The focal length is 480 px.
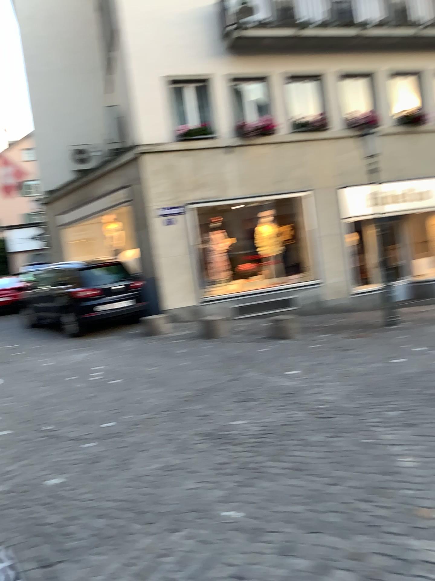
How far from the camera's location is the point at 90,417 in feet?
15.6

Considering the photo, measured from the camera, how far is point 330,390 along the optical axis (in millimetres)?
4988

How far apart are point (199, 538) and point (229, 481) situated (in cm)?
65

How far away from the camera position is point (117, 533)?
267 centimetres

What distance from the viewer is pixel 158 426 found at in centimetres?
434

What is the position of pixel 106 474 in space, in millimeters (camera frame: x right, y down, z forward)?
(-792, 1366, 3463)

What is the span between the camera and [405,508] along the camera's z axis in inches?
105

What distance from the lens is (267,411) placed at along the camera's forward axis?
4.53 m

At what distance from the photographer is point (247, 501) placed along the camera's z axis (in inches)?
113

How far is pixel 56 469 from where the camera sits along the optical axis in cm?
365

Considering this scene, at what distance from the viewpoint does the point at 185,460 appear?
3.56m

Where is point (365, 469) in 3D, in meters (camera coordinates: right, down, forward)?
(0.98, 1.22, 3.17)

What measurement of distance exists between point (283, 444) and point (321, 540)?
1284 mm

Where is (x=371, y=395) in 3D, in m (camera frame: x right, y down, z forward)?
(1.52, 1.08, 4.71)
